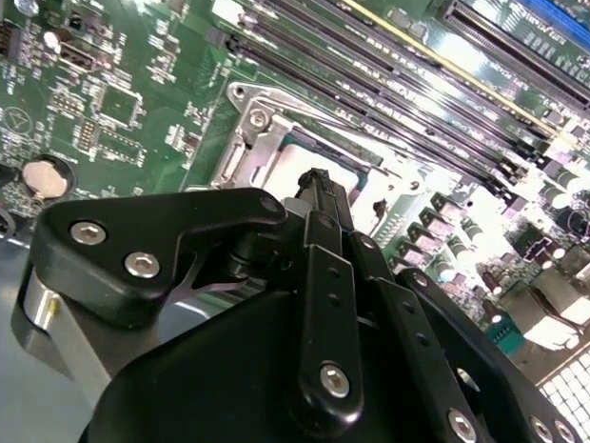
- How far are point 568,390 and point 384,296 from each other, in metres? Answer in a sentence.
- The segment joining point 568,390 and point 384,296 has a length of 0.166 metres.
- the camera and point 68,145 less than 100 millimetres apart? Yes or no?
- No.
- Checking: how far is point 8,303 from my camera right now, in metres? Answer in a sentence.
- From where the picture was taken, point 8,303 is about 0.171 metres away.
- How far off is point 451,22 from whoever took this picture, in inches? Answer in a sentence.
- The estimated depth of point 451,22 from the camera is 5.6 inches.
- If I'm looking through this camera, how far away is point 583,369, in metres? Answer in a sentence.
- The depth of point 583,369 is 0.191 metres.
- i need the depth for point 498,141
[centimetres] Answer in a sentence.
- Point 498,141 lies at roughly 17.2 centimetres from the camera.
